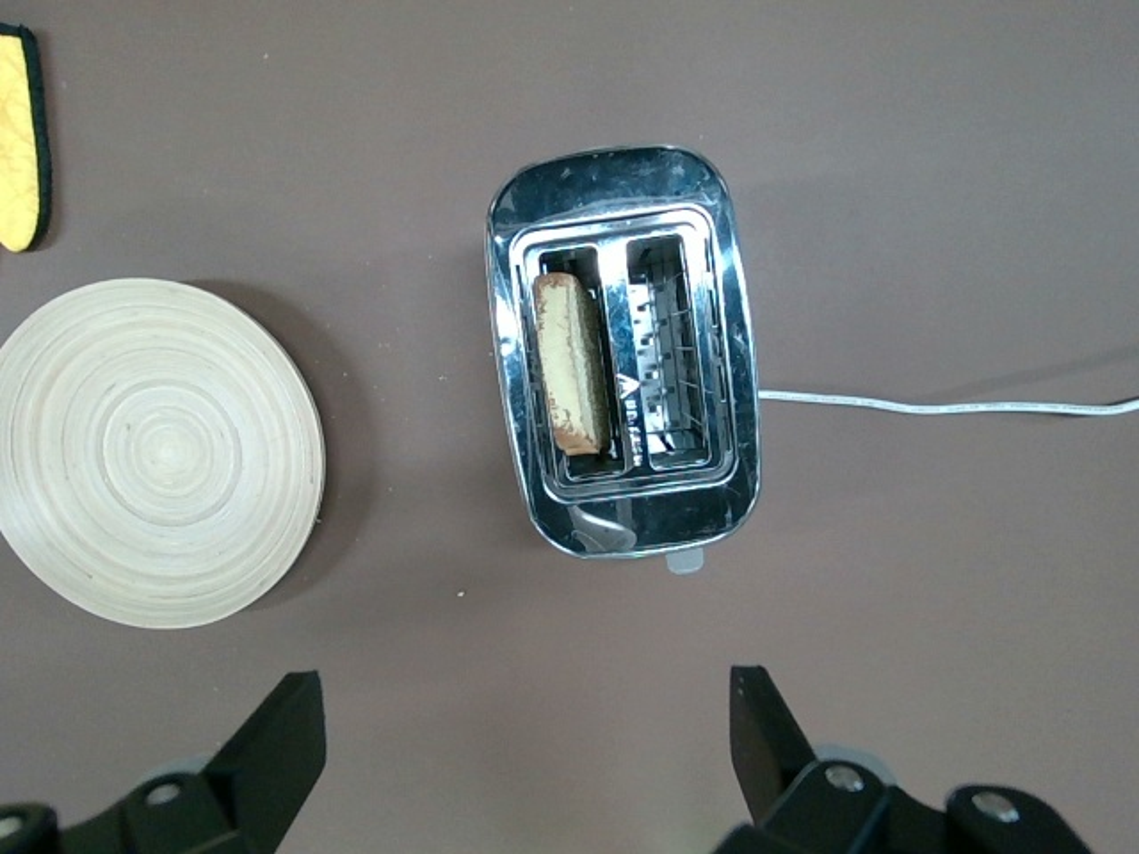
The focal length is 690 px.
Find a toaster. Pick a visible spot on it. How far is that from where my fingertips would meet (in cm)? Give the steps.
Where the fingertips would meet: pixel (528, 680), depth ≈ 16.4 cm
Toaster: pixel (614, 177), depth ≈ 40.3 cm
Ahead = object depth - fingertip depth = 40.3 - 16.4 = 23.9 cm
Right of the fingertips ≈ 3.5 cm
Down from the fingertips ≈ -20.8 cm
Distance = √(ahead² + right² + down²) = √(23.9² + 3.5² + (-20.8)²) = 31.9 cm
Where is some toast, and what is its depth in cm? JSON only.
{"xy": [573, 363], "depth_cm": 38.5}
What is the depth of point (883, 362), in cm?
58.9
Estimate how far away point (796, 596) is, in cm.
61.7
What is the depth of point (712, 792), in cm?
64.3
